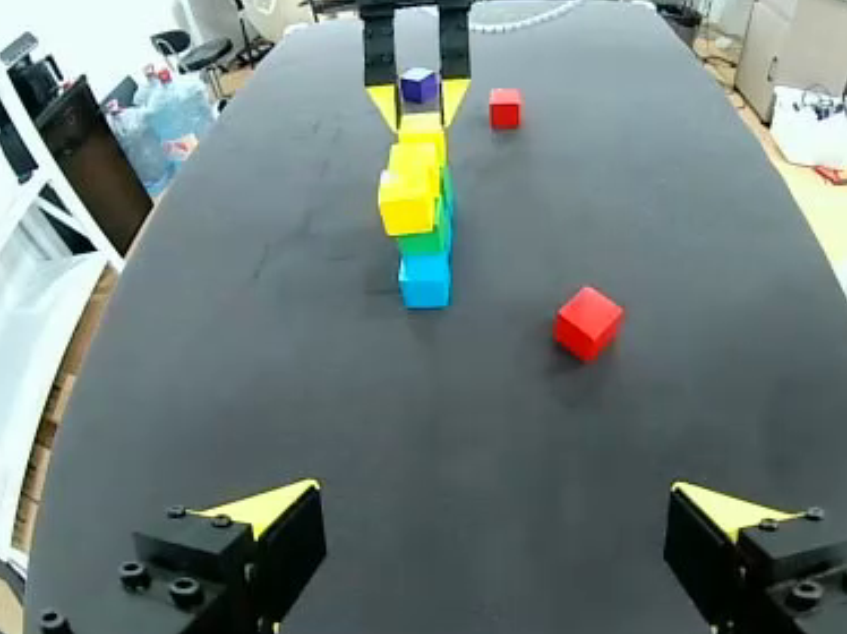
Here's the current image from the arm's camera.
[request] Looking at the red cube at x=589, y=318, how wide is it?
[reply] Approximately 0.042m.
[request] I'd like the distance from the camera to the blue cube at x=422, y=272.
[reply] Approximately 0.318m.
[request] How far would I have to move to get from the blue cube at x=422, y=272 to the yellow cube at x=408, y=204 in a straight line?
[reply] Approximately 0.053m.
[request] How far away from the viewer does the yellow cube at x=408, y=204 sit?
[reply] Approximately 0.281m.
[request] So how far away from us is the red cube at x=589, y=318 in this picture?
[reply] Approximately 0.293m.
